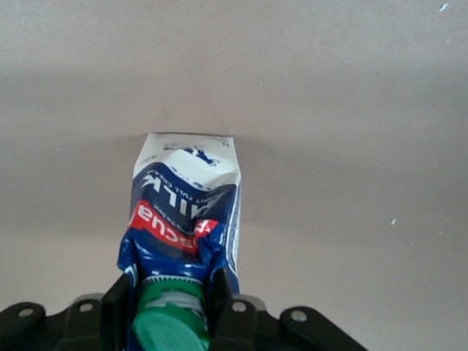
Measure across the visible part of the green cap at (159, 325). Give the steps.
Real size ≈ 2.7 cm
Edge pixels: (132, 325), (204, 325)
Size in the image = 204 - 132 = 72 px
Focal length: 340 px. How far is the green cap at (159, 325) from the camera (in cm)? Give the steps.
Depth = focal length × real size / size in the image = 340 × 2.7 / 72 = 12.8 cm
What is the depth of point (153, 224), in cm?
15.3
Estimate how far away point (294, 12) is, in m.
0.260
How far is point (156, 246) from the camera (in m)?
0.141
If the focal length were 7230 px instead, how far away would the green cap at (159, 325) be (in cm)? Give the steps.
Depth = focal length × real size / size in the image = 7230 × 2.7 / 72 = 271.1 cm
